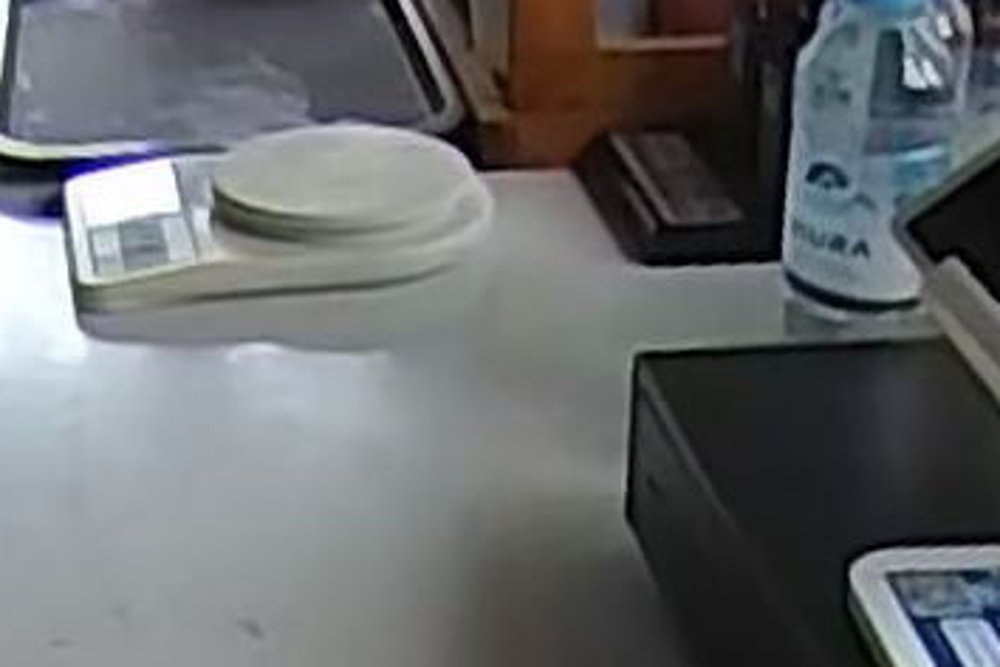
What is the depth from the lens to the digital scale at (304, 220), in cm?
117.8
